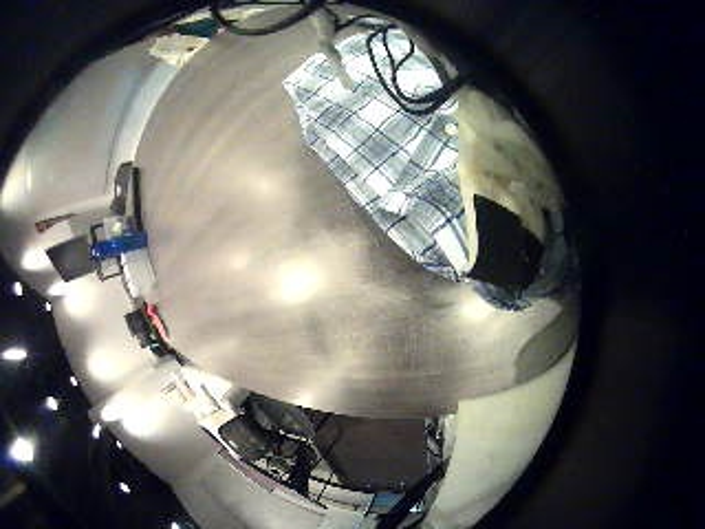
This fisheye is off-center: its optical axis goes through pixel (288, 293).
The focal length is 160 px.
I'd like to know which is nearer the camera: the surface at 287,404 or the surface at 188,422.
the surface at 287,404
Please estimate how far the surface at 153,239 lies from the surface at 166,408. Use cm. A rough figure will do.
approximately 431 centimetres
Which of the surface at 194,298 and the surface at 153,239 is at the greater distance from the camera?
the surface at 153,239
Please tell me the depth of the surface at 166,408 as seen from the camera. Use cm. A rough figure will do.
approximately 273 centimetres
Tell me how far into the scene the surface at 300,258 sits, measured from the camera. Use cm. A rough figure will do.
approximately 20 centimetres
